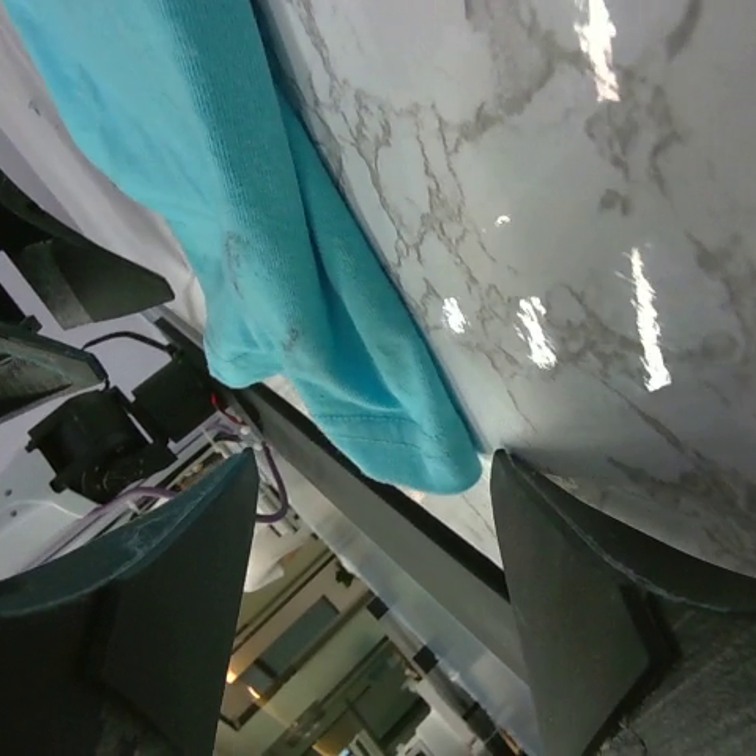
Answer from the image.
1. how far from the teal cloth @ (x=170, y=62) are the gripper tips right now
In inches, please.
3.7 inches from the fingertips.
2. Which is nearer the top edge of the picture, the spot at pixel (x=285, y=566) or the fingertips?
The fingertips are nearer the top of the picture than the spot at pixel (x=285, y=566).
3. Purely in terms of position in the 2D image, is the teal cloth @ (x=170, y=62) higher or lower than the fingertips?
In the 2D image, the teal cloth @ (x=170, y=62) appears higher than the fingertips.
